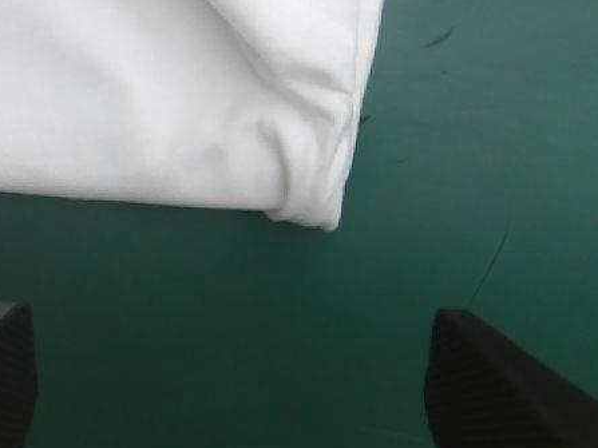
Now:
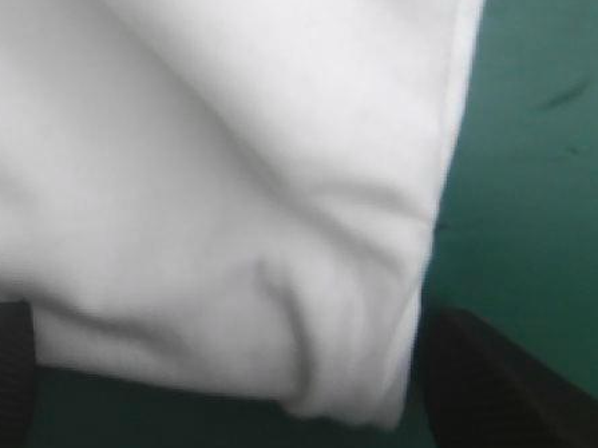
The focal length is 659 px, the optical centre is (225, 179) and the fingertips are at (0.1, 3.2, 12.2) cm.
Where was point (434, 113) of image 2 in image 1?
[350, 34]
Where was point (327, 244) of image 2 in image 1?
[294, 106]
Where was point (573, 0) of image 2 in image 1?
out of view
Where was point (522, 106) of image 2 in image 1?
[412, 46]
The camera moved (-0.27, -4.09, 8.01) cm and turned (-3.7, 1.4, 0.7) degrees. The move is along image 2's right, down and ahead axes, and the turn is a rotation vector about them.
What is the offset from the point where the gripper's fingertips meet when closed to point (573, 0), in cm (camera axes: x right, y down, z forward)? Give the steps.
Match in image 1: out of view, so can't triangulate
Depth ~ 11.3 cm
Right of the camera = (x - centre x) * depth / focal length = (573 - 225) * 11.3 / 659 = 6.0 cm
Down from the camera = (y - centre y) * depth / focal length = (0 - 179) * 11.3 / 659 = -3.1 cm
From the fingertips = (right, down, depth) - fingertips = (6.0, -3.1, 11.3) - (0.1, 3.2, 12.2) = (5.9, -6.3, -0.9) cm
Between the fingers? no
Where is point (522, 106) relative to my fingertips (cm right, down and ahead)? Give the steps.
Match in image 1: (412, 46)
Lens distortion: small
With the camera's turn undone = (412, 46) rotated by (3.7, -1.4, -0.7) degrees = (396, 0)
Shift in x = 396 - 522 = -126 px
Pixels from centre = 396 - 225 = 171 px
Depth = (focal length * move right - pixels from centre * move ahead) / shift = (659 * (-0.27) - 171 * 8.01) / (-126) = (-177.93 - 1369.71) / (-126) = -1547.64 / (-126) = 12.3 cm
Right of the camera = (x - centre x) * depth / focal length = (522 - 225) * 12.3 / 659 = 5.5 cm
Down from the camera = (y - centre y) * depth / focal length = (106 - 179) * 12.3 / 659 = -1.4 cm
From the fingertips = (right, down, depth) - fingertips = (5.5, -1.4, 12.3) - (0.1, 3.2, 12.2) = (5.4, -4.6, 0.1) cm
Between the fingers? no
